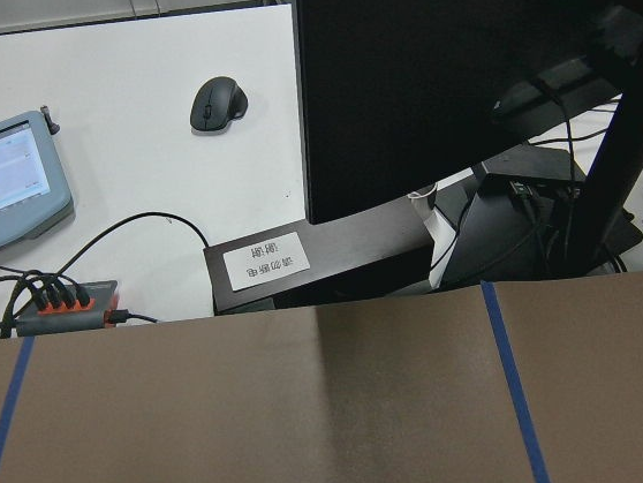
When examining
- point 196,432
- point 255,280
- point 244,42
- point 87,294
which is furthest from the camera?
point 244,42

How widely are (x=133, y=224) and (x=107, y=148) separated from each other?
0.158m

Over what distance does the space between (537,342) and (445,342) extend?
0.239ft

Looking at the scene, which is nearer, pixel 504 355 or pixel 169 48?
pixel 504 355

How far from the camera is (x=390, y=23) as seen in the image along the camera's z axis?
32.9 centimetres

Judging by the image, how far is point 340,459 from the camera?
387 millimetres

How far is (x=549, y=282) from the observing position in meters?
0.460

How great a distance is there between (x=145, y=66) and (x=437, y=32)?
65.0cm

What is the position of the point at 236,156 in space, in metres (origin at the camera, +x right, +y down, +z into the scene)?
(-0.116, -0.117, 0.731)

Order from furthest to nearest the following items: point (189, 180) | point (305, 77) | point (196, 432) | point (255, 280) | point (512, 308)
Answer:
point (189, 180), point (255, 280), point (512, 308), point (196, 432), point (305, 77)

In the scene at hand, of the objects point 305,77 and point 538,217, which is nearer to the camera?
point 305,77

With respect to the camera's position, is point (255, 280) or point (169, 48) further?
point (169, 48)

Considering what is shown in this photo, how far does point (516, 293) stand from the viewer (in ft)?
1.493

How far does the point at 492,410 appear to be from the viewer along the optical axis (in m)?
0.400

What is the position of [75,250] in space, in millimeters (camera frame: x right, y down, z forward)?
(-299, 11, 648)

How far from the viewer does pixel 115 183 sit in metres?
0.712

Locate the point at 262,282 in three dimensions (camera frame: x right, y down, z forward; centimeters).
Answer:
(-5.8, 4.0, 52.0)

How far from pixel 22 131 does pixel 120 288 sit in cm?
30.7

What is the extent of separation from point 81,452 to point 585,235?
1.602ft

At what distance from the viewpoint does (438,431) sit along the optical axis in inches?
15.51

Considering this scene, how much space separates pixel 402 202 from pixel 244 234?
0.198 meters

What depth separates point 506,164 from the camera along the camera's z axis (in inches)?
23.71

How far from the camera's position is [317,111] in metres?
0.364
